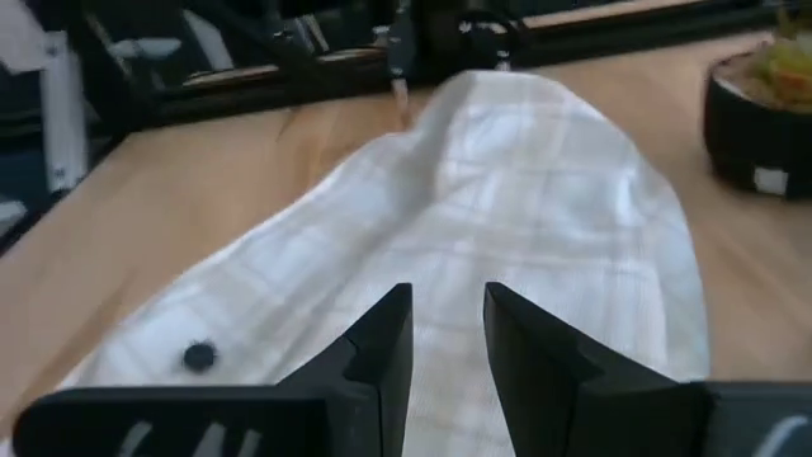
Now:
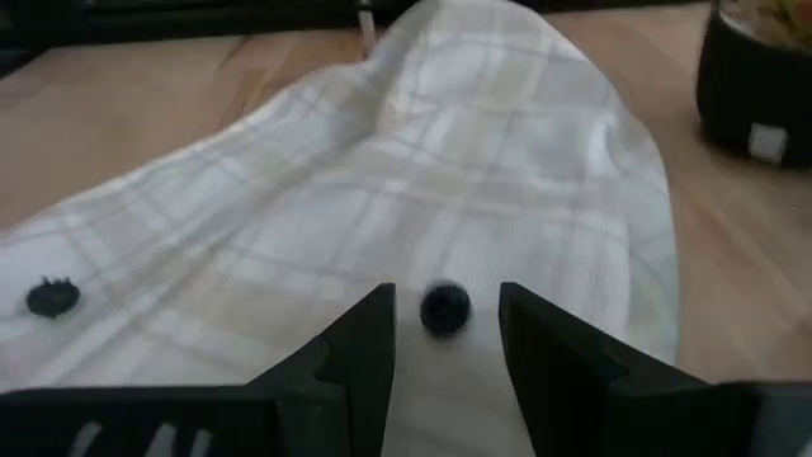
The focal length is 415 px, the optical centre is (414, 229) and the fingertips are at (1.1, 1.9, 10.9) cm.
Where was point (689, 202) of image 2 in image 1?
[707, 236]
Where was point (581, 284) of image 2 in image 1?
[626, 321]
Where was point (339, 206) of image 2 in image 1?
[419, 266]
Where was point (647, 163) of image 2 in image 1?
[668, 206]
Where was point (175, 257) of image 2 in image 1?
[287, 317]
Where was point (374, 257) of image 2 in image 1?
[457, 308]
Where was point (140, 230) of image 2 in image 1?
[249, 294]
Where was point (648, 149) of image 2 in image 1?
[668, 194]
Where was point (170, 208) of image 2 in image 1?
[270, 274]
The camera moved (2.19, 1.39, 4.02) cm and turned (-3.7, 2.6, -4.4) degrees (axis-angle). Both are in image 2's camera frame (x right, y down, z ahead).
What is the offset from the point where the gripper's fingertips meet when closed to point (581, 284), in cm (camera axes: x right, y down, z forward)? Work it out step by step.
Same point in image 1: (626, 321)
Lens distortion: small
Without the rotation = (626, 321) rotated by (3.7, -2.6, 4.4) degrees = (594, 306)
Parallax in y = 306 − 284 = 22 px
Pixels from centre = 306 − 229 = 77 px
Depth = (focal length × move down − pixels from centre × move ahead) / parallax = (415 × 1.39 − 77 × 4.02) / 22 = (576.85 − 309.54) / 22 = 267.31 / 22 = 12.2 cm
Right of the camera = (x − centre x) × depth / focal length = (581 − 414) × 12.2 / 415 = 4.9 cm
Down from the camera = (y − centre y) × depth / focal length = (284 − 229) × 12.2 / 415 = 1.6 cm
From the fingertips = (right, down, depth) − fingertips = (4.9, 1.6, 12.2) − (1.1, 1.9, 10.9) = (3.8, -0.3, 1.3) cm
Between the fingers? maybe
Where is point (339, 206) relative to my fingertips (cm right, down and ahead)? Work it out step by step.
Same point in image 1: (419, 266)
Lens distortion: small
Without the rotation = (419, 266) rotated by (3.7, -2.6, 4.4) degrees = (398, 239)
Parallax in x = 398 − 339 = 59 px
Pixels from centre = 398 − 414 = -16 px
Depth = (focal length × move right − pixels from centre × move ahead) / parallax = (415 × 2.19 − (-16) × 4.02) / 59 = (908.85 − (-64.32)) / 59 = 973.17 / 59 = 16.5 cm
Right of the camera = (x − centre x) × depth / focal length = (339 − 414) × 16.5 / 415 = -3.0 cm
Down from the camera = (y − centre y) × depth / focal length = (206 − 229) × 16.5 / 415 = -0.9 cm
From the fingertips = (right, down, depth) − fingertips = (-3.0, -0.9, 16.5) − (1.1, 1.9, 10.9) = (-4.1, -2.8, 5.6) cm
Between the fingers? no
